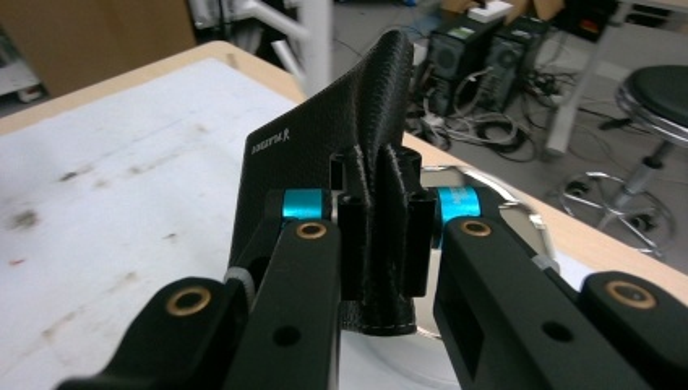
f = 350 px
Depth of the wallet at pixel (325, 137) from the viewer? Roughly 0.141 meters.
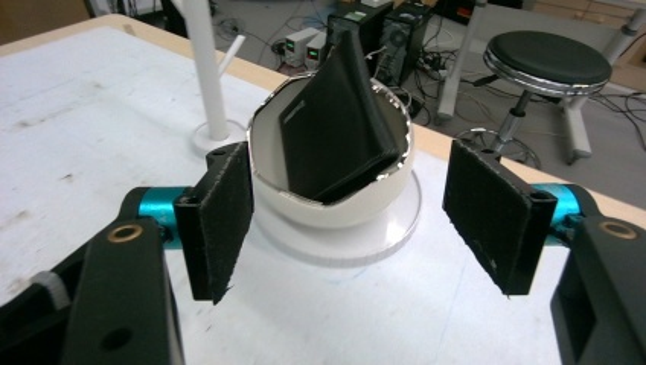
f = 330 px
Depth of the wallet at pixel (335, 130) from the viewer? Roughly 0.237 meters.
